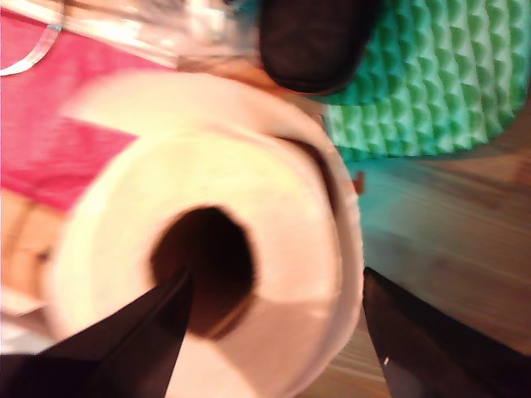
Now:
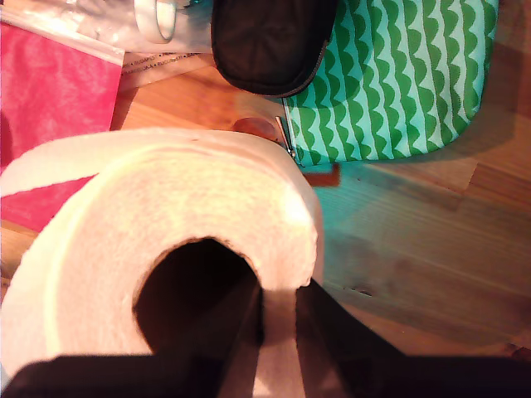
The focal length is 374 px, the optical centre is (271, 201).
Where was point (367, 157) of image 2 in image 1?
[408, 153]
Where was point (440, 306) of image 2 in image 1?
[480, 305]
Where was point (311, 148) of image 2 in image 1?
[352, 145]
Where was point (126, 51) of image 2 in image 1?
[180, 56]
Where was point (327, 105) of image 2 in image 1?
[369, 103]
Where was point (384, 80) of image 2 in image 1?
[427, 78]
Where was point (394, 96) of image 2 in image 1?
[437, 93]
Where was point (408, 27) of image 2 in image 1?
[452, 25]
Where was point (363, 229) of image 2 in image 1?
[402, 225]
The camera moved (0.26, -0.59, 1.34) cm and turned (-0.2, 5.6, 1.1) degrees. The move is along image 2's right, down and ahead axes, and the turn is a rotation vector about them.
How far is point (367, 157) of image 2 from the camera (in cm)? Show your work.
In image 1: (408, 153)
Lens distortion: small
Without the rotation = (408, 153) rotated by (0.2, -5.6, -1.1) degrees = (367, 151)
Disparity in y = 151 - 157 = -6 px, too small to triangulate
Depth ≈ 30.1 cm
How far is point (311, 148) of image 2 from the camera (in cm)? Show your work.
In image 1: (352, 145)
Lens distortion: small
Without the rotation = (352, 145) rotated by (0.2, -5.6, -1.1) degrees = (313, 143)
Disparity in y = 143 - 148 = -5 px, too small to triangulate
Depth ≈ 30.4 cm
